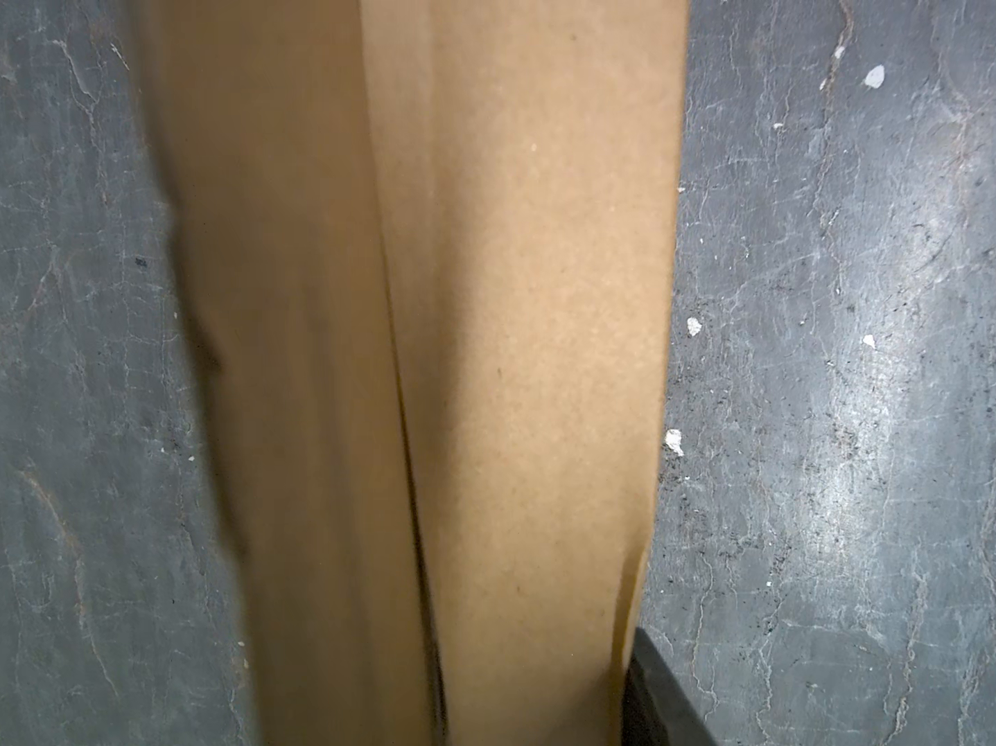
Question: Gripper-to-cardboard at (x=531, y=203) alignment offset, please. Report lengths in millimetres. No need to be exact.
Answer: Right by 1 mm, then up by 80 mm.

Question: Along the direction of approach, how far does the cardboard at (x=531, y=203) lie ahead of the tips? Report lengths in millimetres. No need to be exact.
Answer: 12 mm.

